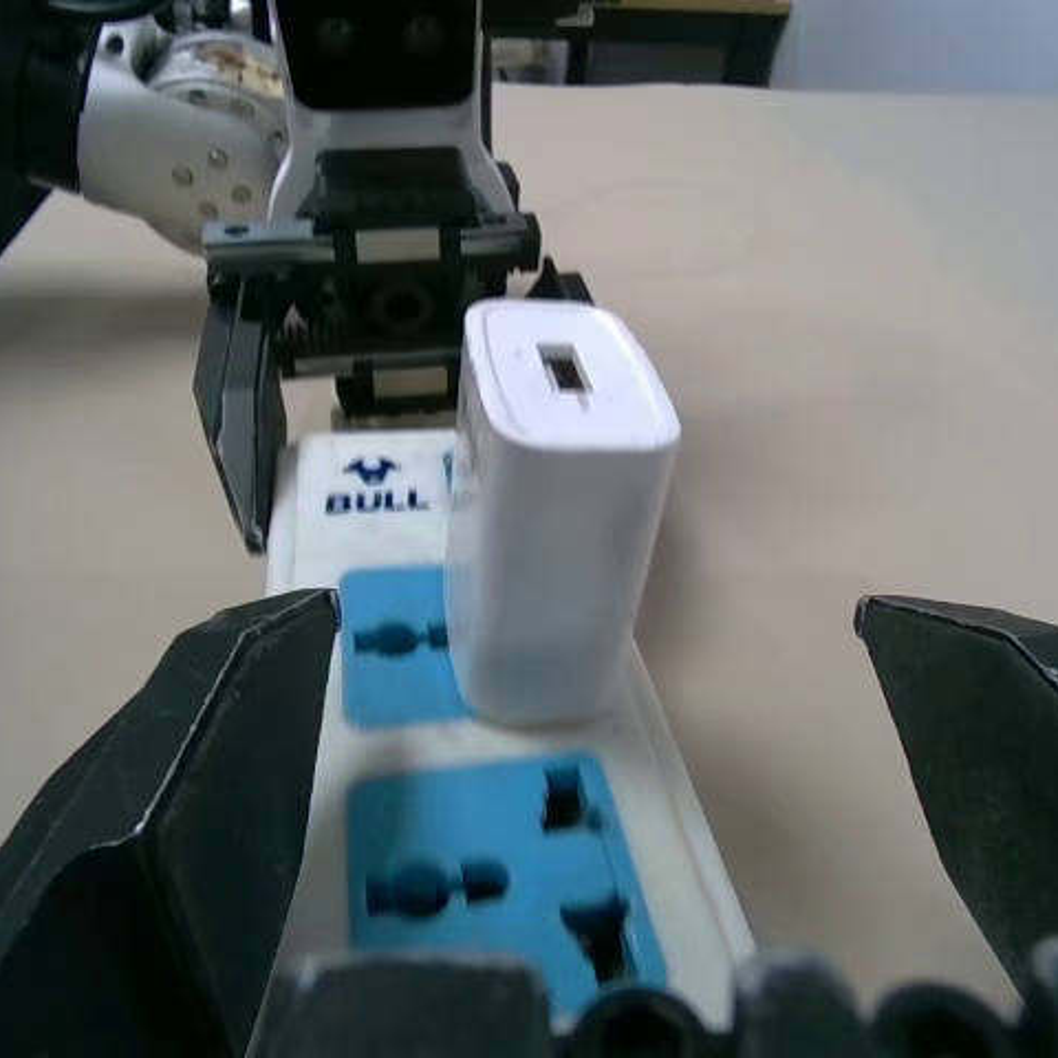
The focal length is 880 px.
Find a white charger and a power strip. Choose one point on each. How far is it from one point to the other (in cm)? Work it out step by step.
White charger: pixel (569, 424), depth ≈ 10.1 cm
Power strip: pixel (422, 865), depth ≈ 10.4 cm
Offset in the image plane ≈ 5.5 cm
Depth offset = 10.4 − 10.1 = 0.3 cm
Distance = √(offset in the image plane² + depth offset²) = √(5.5² + 0.3²) = 5.5 cm
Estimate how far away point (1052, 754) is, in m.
0.070
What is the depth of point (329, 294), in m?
0.198
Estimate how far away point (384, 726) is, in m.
0.121
